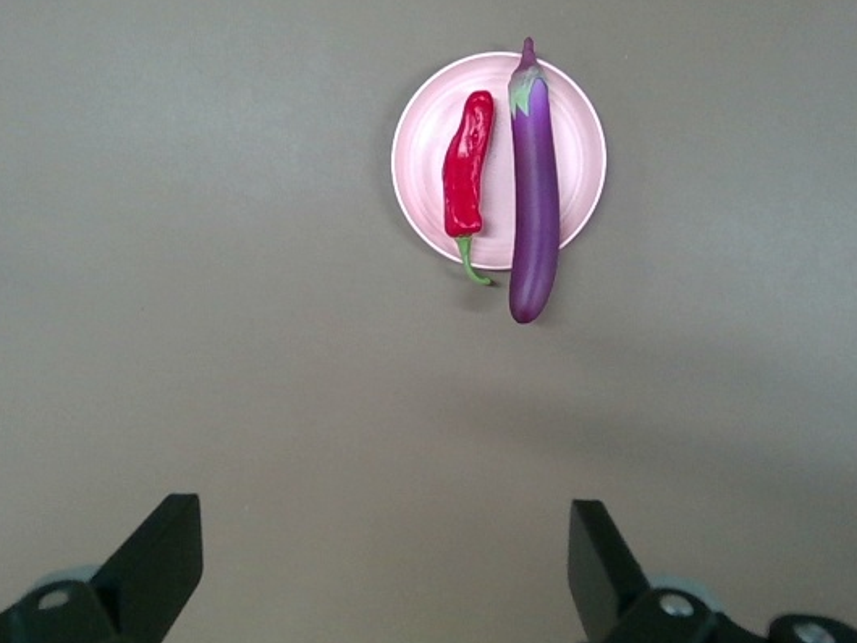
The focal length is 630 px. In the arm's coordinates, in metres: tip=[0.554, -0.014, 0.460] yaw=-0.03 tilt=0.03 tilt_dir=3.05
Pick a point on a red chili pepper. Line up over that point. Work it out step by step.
Red chili pepper: pixel (464, 155)
Going straight down, the gripper lands at: (427, 321)
Gap right in the image ≈ 0.037 m
Gap up in the image ≈ 0.156 m
Image right, in the arm's axes = (cos(yaw), sin(yaw)) = (cos(-0.03), sin(-0.03)) = (1.000, -0.030)
Image up, in the arm's axes = (-sin(yaw), cos(yaw)) = (0.030, 1.000)
Move = gap right × image right + gap up × image up = 0.037 × (1.000, -0.030) + 0.156 × (0.030, 1.000) = (0.042, 0.155) m
New position = tip + move = (0.554, -0.014) + (0.042, 0.155) = (0.596, 0.141) m
Length of the move = √(0.042² + 0.155²) = 0.161 m
Lined up already (within 0.02 m)? 0.161 ≥ 0.02, so no
